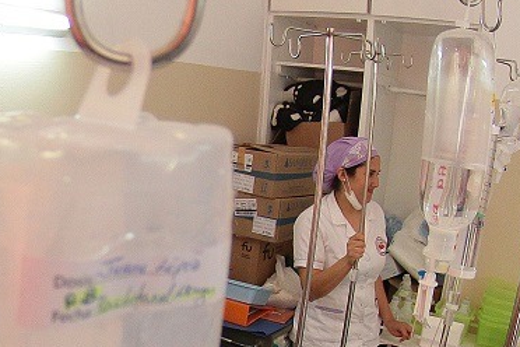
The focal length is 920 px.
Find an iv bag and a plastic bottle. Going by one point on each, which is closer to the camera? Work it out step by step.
Iv bag: at (97, 314), depth ≈ 34.6 cm
Plastic bottle: at (456, 135), depth ≈ 79.5 cm
Comparison: 34.6 < 79.5
Closer: iv bag
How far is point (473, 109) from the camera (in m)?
0.788
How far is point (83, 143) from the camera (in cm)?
34.5
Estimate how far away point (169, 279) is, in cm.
35.5
